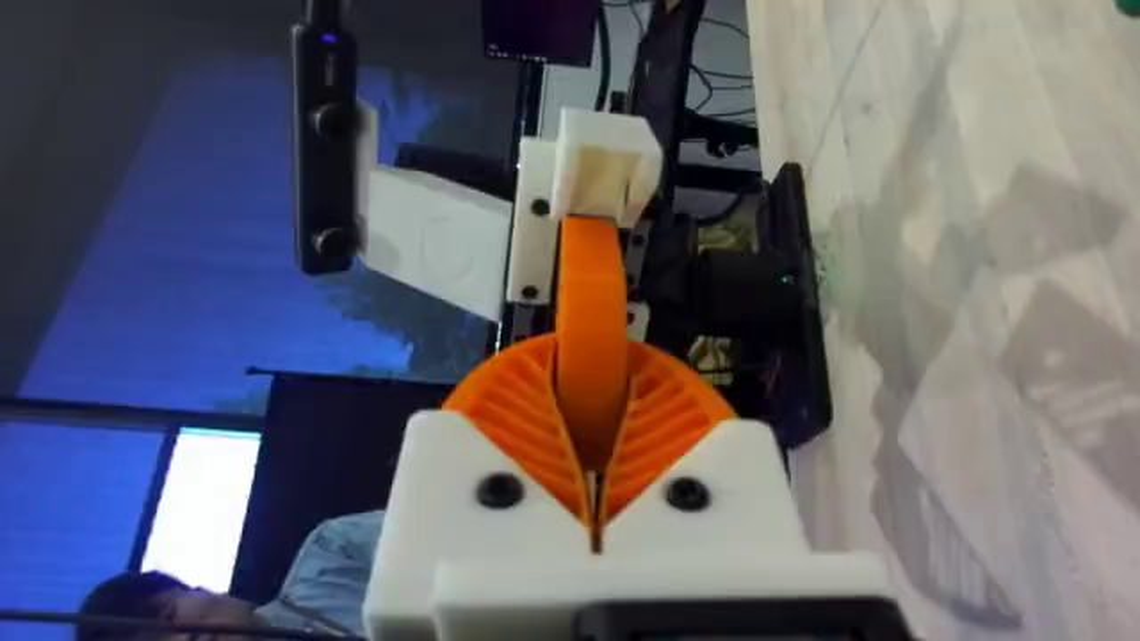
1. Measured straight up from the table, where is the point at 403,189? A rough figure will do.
About 255 millimeters
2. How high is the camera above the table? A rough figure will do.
About 180 millimeters
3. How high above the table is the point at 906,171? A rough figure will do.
About 0 millimeters
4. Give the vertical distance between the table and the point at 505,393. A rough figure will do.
About 186 millimeters
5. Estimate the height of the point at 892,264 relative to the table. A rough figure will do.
About 0 millimeters
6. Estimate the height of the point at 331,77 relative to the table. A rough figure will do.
About 291 millimeters
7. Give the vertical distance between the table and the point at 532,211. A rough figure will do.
About 189 millimeters
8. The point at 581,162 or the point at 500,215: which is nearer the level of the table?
The point at 581,162
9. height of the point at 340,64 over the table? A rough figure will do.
About 288 millimeters
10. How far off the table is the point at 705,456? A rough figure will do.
About 154 millimeters
